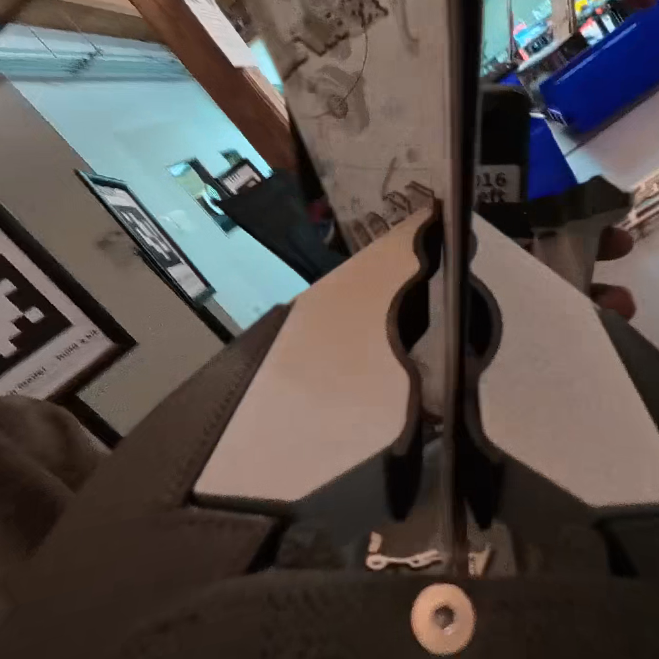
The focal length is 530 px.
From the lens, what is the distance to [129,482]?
3.02 inches

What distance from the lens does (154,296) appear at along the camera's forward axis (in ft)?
14.749

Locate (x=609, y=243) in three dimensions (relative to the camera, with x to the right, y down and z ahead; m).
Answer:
(0.153, -0.046, 0.256)

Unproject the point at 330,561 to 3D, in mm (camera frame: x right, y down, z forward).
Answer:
(2, 24, 64)

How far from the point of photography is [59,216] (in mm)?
4452

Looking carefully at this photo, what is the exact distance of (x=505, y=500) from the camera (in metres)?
0.073

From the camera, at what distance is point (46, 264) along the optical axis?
96.5 centimetres

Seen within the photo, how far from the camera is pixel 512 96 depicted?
29.0cm

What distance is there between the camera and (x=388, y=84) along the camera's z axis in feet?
0.417

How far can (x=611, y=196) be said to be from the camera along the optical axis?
17.6 centimetres

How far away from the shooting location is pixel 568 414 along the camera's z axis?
71mm

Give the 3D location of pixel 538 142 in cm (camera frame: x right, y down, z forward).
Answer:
(26.9, -23.9, 60.6)
